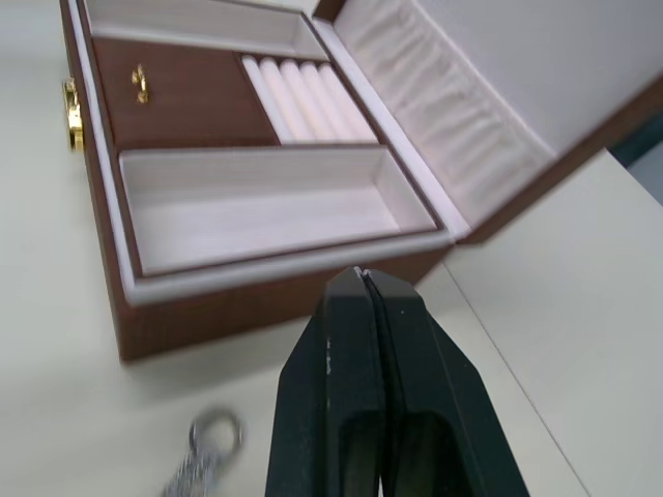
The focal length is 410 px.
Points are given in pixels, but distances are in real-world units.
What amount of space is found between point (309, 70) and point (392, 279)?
21.0 cm

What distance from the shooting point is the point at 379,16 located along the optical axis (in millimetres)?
284

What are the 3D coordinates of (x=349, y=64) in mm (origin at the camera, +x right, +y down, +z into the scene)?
(14, -134, 297)

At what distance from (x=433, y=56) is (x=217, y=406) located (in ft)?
0.762

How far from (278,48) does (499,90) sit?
0.179m

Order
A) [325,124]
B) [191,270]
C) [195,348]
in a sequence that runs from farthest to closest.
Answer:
[325,124] → [195,348] → [191,270]

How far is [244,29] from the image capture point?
0.296 metres

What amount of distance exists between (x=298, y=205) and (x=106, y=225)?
11.0cm

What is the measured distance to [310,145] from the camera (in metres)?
0.217

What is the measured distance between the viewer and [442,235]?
21.5 cm

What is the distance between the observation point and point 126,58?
0.199 meters

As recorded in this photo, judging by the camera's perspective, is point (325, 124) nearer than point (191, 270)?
No

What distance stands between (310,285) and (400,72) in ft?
0.557

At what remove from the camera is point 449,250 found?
0.222m

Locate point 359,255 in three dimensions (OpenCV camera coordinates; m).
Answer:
(0.014, 0.004, 0.187)

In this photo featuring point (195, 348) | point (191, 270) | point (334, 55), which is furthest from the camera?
point (334, 55)

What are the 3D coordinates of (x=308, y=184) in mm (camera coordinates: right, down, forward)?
(-13, -36, 239)

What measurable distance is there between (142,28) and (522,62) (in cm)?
23.8

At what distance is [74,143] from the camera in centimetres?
18.4

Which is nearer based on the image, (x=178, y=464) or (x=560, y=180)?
(x=178, y=464)

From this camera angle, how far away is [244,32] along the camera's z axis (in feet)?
0.979

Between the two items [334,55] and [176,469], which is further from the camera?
[334,55]

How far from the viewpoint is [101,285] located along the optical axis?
18.4cm
